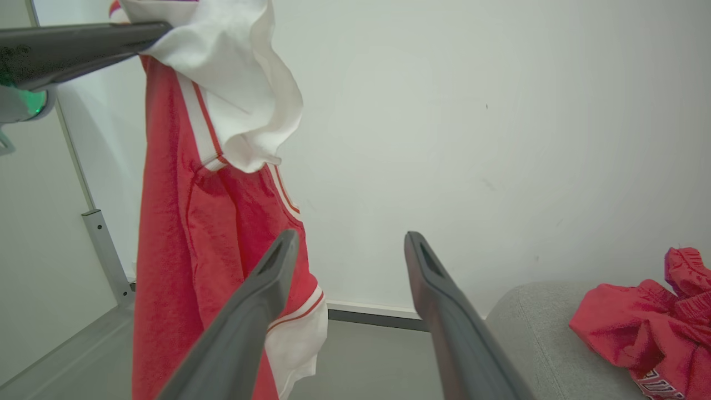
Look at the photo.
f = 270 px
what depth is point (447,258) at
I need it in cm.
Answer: 68.1 cm.
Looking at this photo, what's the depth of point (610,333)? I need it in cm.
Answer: 25.5 cm.
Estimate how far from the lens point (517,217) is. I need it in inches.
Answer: 23.9 in.
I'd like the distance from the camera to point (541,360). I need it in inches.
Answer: 12.1 in.
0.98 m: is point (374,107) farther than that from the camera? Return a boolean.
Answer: False
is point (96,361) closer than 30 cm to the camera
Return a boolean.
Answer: False
